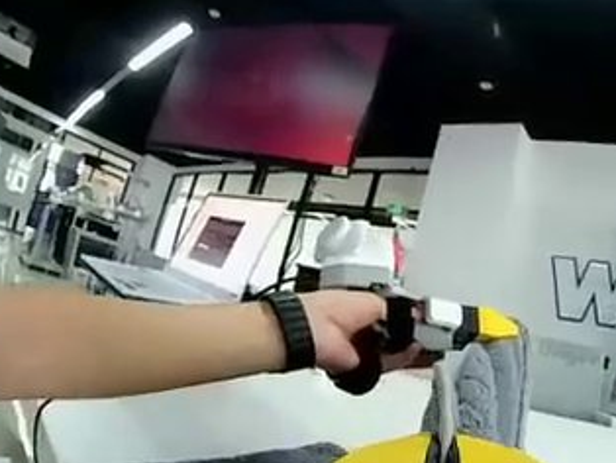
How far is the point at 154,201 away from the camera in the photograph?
20.256ft

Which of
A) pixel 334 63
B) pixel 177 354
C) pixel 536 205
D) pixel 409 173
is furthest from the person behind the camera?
pixel 409 173

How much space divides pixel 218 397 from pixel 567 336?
2593 millimetres

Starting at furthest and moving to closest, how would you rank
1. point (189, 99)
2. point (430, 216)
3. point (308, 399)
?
point (430, 216)
point (189, 99)
point (308, 399)

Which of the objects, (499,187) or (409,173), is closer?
(499,187)

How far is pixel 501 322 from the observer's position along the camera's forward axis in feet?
1.106

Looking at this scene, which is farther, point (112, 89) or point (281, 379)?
point (112, 89)

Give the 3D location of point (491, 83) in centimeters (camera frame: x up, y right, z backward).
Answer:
(105.0, 120.8, -252.8)

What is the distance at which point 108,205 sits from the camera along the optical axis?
14.075 feet

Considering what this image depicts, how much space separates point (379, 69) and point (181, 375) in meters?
0.705

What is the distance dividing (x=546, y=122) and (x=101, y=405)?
3.250 metres

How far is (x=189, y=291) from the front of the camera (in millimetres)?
811

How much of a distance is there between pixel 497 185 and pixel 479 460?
9.983 ft

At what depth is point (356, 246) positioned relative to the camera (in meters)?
0.366

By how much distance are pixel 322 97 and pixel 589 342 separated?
98.96 inches

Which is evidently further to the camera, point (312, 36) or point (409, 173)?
point (409, 173)

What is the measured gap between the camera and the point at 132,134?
6442 mm

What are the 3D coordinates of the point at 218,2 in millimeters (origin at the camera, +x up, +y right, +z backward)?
(1800, -842, -2945)

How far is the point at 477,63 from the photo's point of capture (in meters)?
2.627

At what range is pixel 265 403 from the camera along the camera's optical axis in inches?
25.37

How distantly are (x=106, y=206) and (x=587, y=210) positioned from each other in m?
4.638

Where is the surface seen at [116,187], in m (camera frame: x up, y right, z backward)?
(0.710, -3.171, -6.214)

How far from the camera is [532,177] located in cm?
281.2
